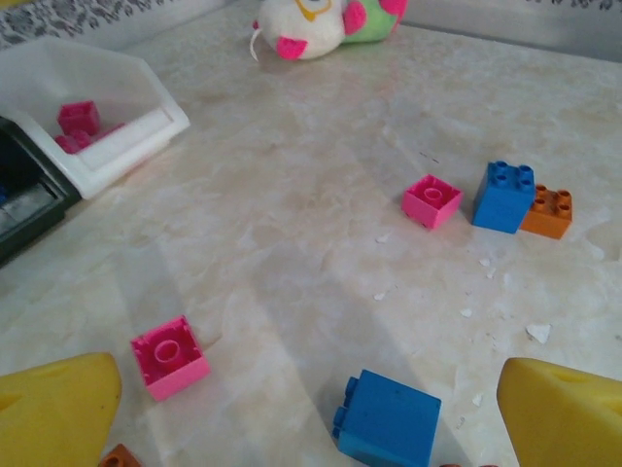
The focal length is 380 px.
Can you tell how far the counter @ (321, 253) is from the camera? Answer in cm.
roughly 27.9 centimetres
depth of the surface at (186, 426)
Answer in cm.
roughly 20.0 centimetres
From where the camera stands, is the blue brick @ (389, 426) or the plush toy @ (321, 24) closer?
the blue brick
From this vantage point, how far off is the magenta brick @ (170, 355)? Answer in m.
roughly 0.211 metres
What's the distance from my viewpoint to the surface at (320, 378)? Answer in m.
roughly 0.215 metres
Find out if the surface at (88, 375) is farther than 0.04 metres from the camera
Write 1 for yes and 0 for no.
1
